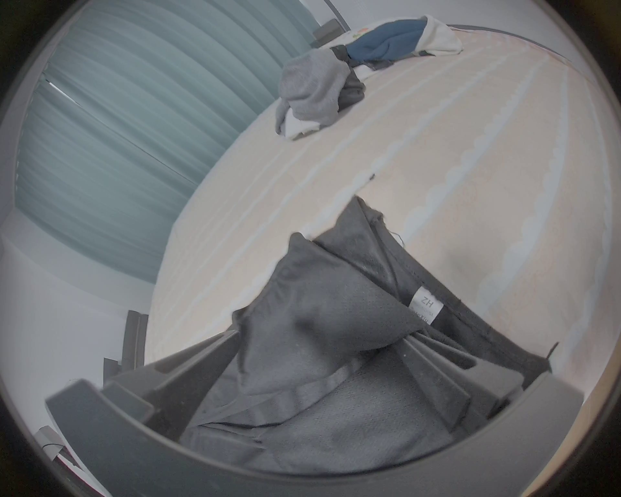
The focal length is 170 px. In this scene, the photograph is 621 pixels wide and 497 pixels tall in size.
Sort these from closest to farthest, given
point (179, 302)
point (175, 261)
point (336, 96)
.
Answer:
1. point (336, 96)
2. point (179, 302)
3. point (175, 261)

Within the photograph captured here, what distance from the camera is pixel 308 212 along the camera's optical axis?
0.200m

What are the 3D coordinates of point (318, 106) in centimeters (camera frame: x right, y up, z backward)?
(1.3, 23.8, -22.9)

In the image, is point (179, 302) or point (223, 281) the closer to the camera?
point (223, 281)

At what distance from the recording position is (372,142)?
185mm

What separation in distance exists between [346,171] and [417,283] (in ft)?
0.488

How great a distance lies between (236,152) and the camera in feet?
2.179

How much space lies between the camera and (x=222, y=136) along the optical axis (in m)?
1.056

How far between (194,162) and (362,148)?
4.834 feet

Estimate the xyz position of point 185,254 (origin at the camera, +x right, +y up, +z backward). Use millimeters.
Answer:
(-449, -20, -516)

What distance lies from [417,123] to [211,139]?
1.431 m

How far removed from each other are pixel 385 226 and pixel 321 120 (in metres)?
0.239

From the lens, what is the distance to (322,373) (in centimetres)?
10.7

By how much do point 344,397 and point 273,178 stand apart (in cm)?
32.3

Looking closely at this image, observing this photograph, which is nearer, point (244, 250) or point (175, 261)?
point (244, 250)

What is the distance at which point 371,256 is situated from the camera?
5.11 inches

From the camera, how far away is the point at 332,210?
0.179m

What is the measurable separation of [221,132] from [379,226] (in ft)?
4.753

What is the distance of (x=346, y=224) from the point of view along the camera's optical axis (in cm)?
14.9

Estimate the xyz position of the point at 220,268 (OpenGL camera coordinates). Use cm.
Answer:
(-16.7, -3.7, -28.7)

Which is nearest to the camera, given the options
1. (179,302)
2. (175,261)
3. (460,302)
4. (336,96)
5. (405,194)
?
(460,302)

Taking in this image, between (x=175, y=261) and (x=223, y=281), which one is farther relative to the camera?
(x=175, y=261)

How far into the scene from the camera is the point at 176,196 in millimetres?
1216
